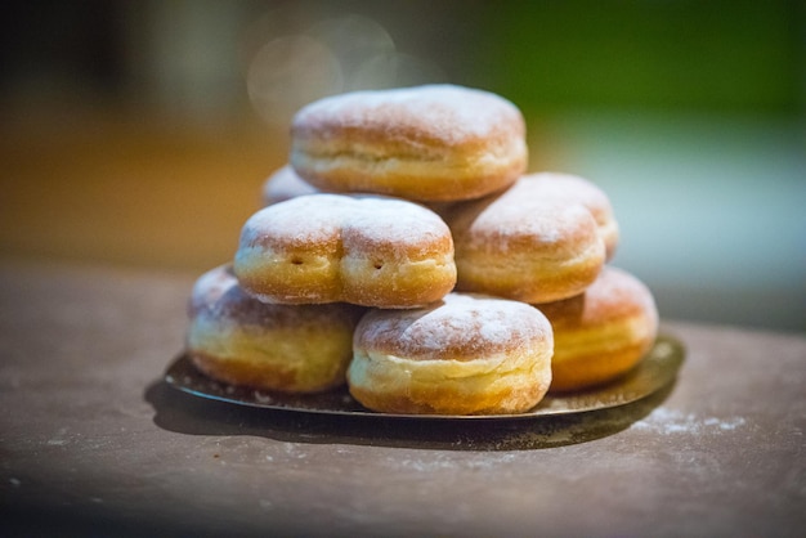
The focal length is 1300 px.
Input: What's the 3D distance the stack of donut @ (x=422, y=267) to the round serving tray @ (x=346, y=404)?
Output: Just about 0.071 metres.
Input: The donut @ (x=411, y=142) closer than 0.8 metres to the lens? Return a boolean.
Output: True
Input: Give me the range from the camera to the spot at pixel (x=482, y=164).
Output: Maybe 0.547 metres.
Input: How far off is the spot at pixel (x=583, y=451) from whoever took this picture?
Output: 0.495 metres.
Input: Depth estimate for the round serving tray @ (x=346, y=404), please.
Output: 0.531 metres.
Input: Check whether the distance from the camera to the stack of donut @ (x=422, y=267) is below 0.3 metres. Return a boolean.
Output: False
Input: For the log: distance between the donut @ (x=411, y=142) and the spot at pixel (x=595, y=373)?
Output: Just about 0.128 metres.
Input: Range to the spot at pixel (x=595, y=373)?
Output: 0.560 metres, roughly.
